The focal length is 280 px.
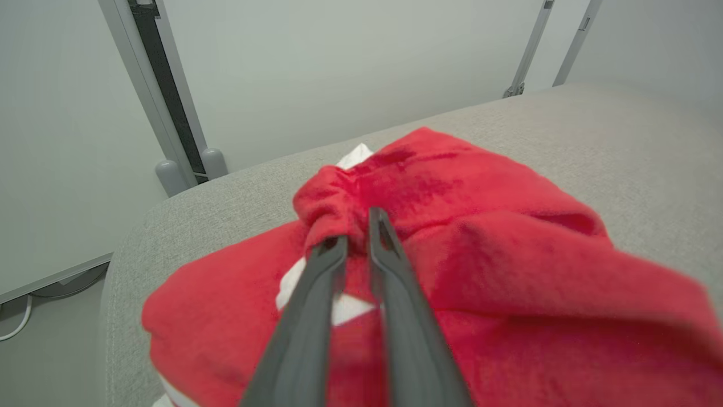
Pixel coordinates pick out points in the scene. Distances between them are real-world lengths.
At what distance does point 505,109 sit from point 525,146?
0.513 feet

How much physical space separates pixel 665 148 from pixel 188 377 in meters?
0.56

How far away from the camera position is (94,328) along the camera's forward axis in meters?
0.50

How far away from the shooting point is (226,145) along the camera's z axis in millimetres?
556

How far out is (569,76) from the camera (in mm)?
900

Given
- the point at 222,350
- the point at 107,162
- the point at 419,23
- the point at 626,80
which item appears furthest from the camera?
the point at 626,80

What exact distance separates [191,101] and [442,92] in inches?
25.96

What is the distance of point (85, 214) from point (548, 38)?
52.38 inches

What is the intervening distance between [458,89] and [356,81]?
39.7 cm

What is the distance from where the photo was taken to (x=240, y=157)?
0.59 m

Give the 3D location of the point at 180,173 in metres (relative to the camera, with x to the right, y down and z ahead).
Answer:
(-0.352, -0.058, 0.531)

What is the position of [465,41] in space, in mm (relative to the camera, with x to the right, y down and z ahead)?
(286, -446, 751)

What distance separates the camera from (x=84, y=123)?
1.309 ft

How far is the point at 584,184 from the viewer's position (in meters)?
0.28

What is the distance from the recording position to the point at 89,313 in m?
0.53

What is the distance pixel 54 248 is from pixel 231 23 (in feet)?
1.67

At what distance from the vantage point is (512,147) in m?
0.34

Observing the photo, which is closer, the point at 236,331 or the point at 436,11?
the point at 236,331

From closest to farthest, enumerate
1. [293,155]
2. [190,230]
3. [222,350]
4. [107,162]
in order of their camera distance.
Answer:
[222,350]
[190,230]
[293,155]
[107,162]

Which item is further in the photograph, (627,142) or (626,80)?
(626,80)

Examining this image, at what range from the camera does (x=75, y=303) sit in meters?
0.54

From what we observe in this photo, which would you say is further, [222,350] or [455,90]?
[455,90]

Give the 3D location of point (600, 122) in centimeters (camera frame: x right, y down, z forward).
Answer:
(36.9, -12.5, 41.6)
